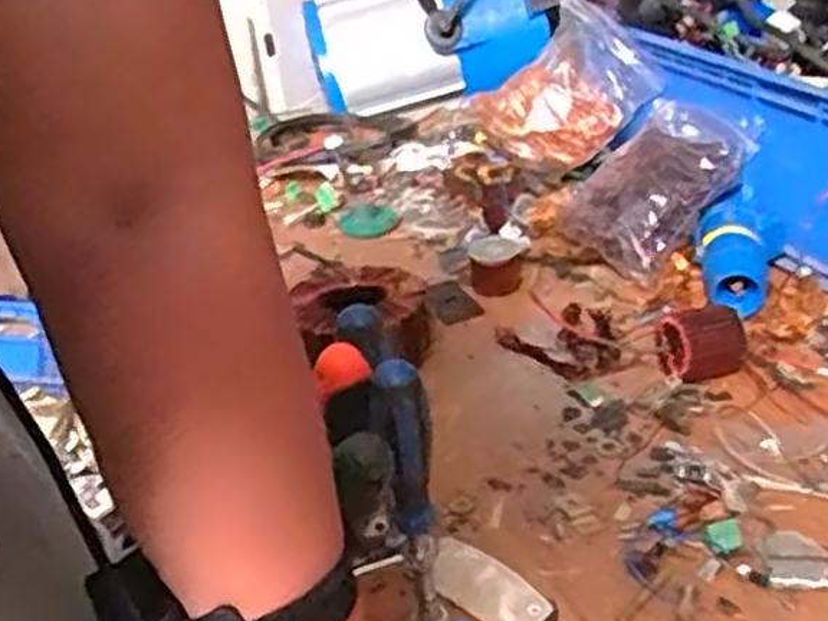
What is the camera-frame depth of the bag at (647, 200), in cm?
98.5
